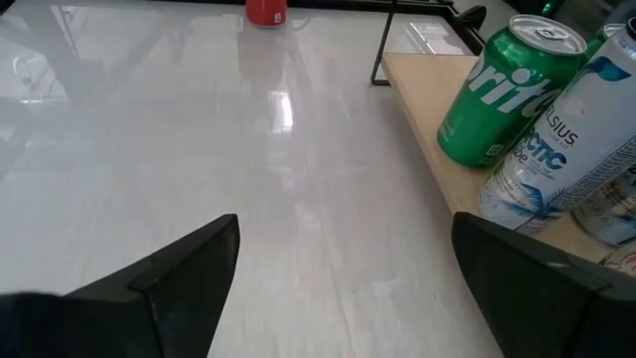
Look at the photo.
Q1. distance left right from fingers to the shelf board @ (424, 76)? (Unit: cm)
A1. 12.6 centimetres to the right.

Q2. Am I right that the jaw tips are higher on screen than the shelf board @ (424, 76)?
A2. No.

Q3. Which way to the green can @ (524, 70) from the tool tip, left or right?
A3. Right.

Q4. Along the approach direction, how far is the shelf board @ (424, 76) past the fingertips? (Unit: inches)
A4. 12.9 inches.

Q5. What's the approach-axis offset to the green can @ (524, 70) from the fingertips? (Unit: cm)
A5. 14.6 centimetres.

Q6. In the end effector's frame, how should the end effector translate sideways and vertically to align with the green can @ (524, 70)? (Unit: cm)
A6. 13.9 centimetres to the right / 4.7 centimetres up.

